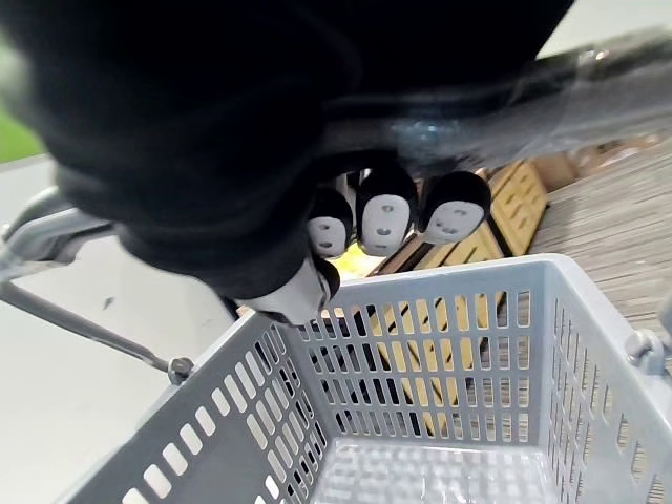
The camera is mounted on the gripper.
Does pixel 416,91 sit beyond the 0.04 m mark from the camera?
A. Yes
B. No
A
